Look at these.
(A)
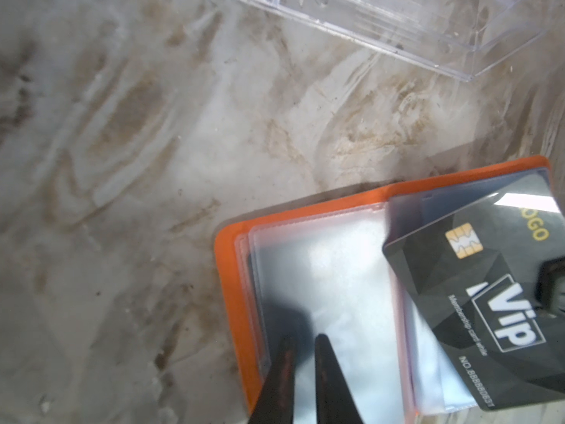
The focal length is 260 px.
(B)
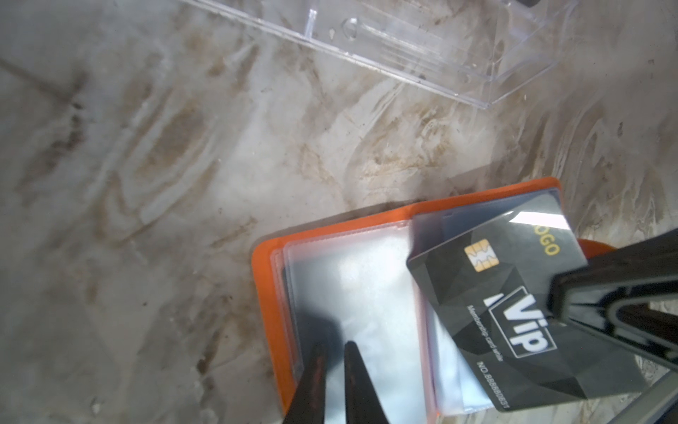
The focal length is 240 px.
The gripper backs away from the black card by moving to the left.
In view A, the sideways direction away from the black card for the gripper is left.
